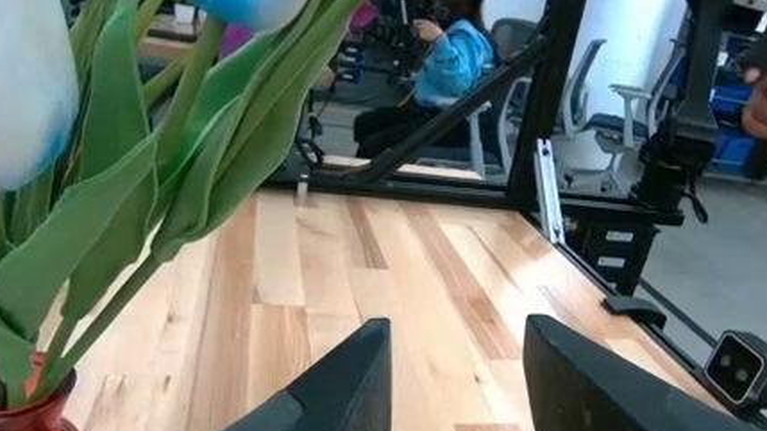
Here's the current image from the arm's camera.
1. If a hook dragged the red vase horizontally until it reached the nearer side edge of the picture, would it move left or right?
left
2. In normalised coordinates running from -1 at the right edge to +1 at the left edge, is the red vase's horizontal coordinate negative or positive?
positive
